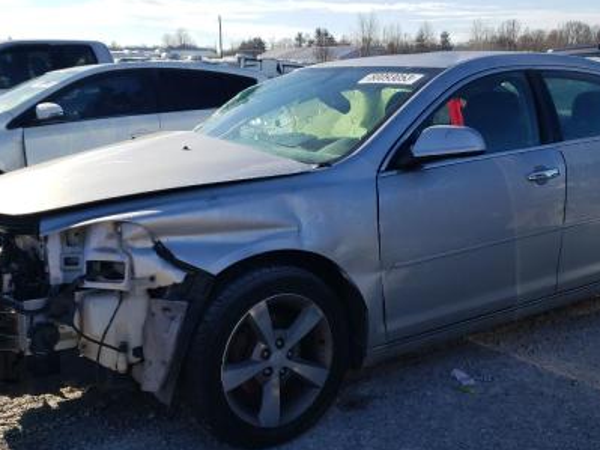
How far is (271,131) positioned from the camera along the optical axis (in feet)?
14.0

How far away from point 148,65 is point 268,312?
18.3 feet

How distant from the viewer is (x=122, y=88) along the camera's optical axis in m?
8.03

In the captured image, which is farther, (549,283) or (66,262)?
(549,283)

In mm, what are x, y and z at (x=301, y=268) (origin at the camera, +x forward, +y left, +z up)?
(3474, -8, -203)

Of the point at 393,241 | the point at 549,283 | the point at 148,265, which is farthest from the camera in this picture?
the point at 549,283

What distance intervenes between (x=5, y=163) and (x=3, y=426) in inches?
162

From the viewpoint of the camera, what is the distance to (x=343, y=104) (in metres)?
4.17

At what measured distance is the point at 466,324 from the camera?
4.07 m

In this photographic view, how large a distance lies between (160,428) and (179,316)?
866 millimetres

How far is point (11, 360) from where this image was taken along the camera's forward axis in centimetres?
327

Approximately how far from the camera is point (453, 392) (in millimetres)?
4018

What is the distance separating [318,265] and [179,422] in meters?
1.06

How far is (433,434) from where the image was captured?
3562 mm

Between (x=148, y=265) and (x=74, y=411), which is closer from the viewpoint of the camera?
(x=148, y=265)

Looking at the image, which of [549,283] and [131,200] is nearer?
[131,200]

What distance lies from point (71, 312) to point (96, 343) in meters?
0.17

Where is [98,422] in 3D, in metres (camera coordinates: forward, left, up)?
(3.72, 1.00, -0.98)

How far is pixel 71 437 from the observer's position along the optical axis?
3582mm

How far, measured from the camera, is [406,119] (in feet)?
12.6

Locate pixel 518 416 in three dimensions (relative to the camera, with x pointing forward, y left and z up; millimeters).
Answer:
(3732, -1107, -970)

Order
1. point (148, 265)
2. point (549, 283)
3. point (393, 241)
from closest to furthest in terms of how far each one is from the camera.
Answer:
point (148, 265) → point (393, 241) → point (549, 283)

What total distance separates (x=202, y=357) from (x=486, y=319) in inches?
69.9
